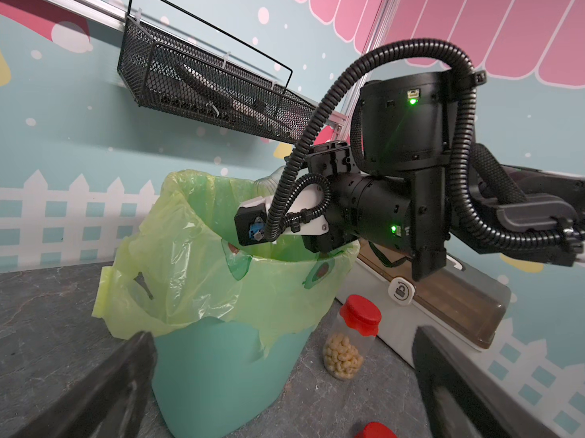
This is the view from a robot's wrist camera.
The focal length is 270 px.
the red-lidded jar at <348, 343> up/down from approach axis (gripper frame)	33.6 centimetres down
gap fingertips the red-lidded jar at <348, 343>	43.2 centimetres
